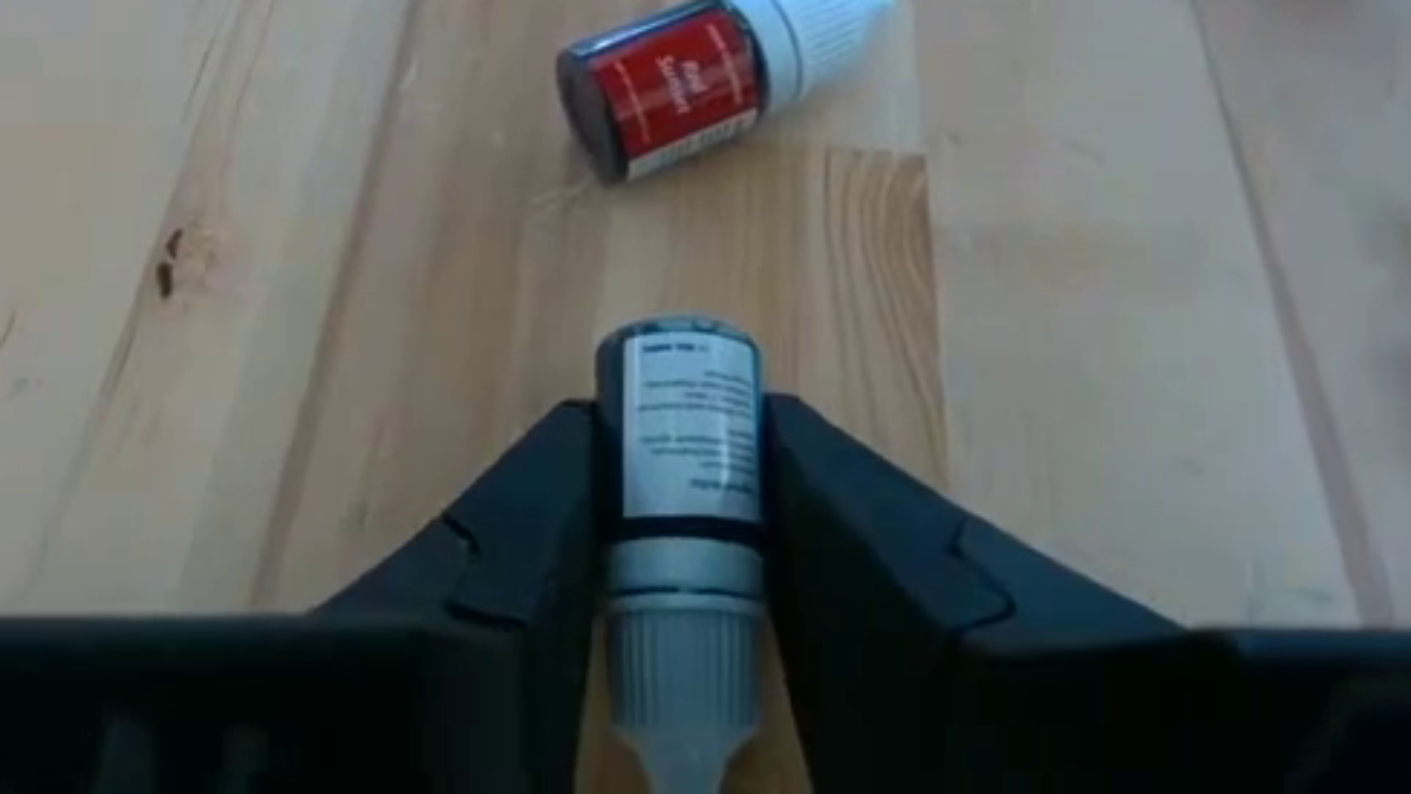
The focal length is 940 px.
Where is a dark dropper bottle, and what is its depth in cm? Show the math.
Pixel: (676, 434)
Edges: (607, 555), (760, 555)
Size in pixels = 760 − 607 = 153 px
True size ≈ 1.5 cm
Distance = focal length × true size / size in pixels = 940 × 1.5 / 153 = 9.2 cm
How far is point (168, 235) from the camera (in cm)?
12.8
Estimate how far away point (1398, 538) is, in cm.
10.7
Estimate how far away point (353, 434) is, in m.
0.114
